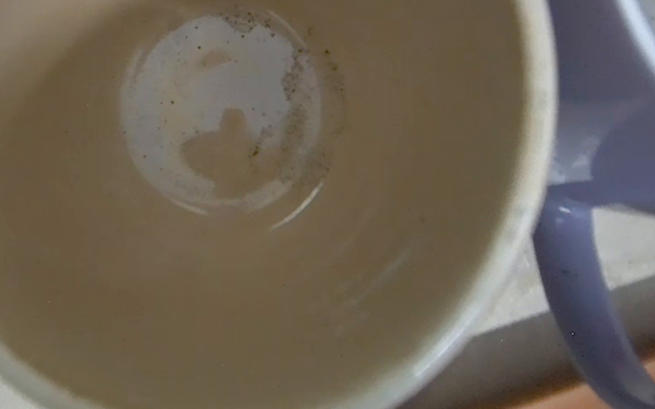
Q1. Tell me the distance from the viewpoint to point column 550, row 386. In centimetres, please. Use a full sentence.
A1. The camera sees point column 550, row 386 at a depth of 17.8 cm.

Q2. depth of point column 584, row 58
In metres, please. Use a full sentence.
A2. From the viewpoint of this photo, point column 584, row 58 is 0.093 m away.

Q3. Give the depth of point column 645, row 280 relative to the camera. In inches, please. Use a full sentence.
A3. The distance between the lens and point column 645, row 280 is 7.3 in.

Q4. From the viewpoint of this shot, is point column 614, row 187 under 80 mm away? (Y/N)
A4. N

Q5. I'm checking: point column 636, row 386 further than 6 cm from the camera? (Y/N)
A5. Y

